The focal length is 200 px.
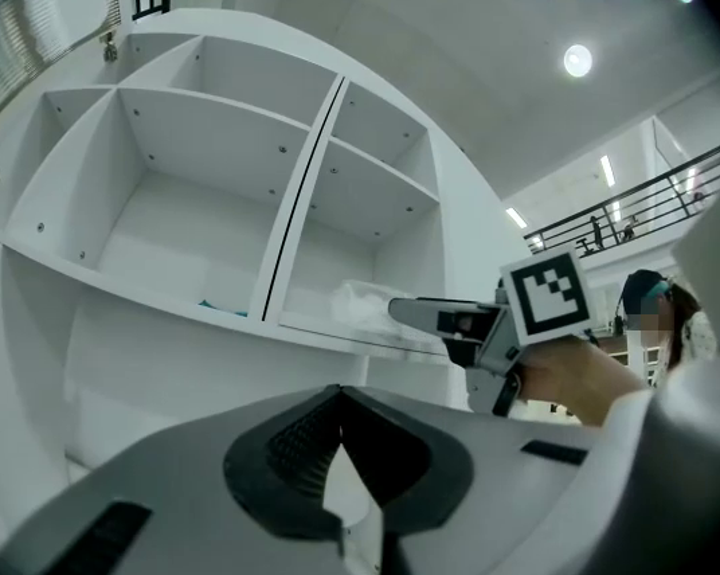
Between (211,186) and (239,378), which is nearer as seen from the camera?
(239,378)

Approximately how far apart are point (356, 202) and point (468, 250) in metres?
0.678

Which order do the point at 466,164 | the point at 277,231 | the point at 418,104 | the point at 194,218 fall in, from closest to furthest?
1. the point at 277,231
2. the point at 194,218
3. the point at 466,164
4. the point at 418,104

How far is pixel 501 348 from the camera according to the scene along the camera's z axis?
147mm

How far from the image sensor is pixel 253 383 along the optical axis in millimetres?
367

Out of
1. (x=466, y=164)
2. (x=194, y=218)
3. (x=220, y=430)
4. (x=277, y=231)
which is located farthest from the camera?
(x=466, y=164)

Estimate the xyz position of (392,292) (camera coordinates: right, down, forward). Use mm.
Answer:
(46, 7, 282)

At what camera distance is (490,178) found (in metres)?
3.847

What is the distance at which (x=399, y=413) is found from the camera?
0.252ft

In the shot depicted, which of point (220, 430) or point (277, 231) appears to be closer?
point (220, 430)

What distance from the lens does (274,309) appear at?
0.200 meters

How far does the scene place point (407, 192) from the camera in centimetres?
38.9

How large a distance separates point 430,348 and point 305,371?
0.283m

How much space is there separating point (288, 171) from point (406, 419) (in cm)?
43.7

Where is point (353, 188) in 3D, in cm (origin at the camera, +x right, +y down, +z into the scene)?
(-1.0, -20.4, 39.4)

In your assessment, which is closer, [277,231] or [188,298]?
[277,231]

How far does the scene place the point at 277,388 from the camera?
1.283 feet

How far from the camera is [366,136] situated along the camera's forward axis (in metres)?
0.546

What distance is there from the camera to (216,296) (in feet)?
1.199

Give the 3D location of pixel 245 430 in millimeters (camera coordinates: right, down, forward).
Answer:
(-41, 53, 59)

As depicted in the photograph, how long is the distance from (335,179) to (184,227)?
0.354 m

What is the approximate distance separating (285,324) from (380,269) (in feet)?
1.260

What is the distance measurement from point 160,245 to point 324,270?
0.391 m
